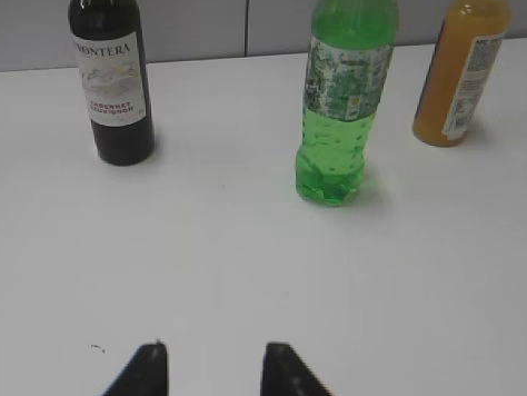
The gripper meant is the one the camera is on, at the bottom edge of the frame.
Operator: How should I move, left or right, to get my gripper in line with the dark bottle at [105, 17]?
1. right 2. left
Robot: 2
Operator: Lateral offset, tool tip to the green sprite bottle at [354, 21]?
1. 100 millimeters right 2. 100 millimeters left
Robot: 1
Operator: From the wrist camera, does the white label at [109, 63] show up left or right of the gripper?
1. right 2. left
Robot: 2
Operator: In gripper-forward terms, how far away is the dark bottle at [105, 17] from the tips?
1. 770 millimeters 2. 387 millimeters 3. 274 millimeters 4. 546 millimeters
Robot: 2
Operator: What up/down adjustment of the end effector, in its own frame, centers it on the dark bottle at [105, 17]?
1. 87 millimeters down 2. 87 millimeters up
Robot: 2
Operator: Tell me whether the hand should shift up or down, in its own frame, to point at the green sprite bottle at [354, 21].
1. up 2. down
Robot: 1
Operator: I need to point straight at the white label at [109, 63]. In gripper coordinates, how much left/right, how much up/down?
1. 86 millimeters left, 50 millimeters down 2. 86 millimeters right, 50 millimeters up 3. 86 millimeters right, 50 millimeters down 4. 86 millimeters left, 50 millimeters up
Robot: 4
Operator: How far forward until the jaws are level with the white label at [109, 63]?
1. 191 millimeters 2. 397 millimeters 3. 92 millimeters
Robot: 2
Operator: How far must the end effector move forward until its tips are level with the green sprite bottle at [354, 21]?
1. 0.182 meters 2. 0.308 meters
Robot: 2
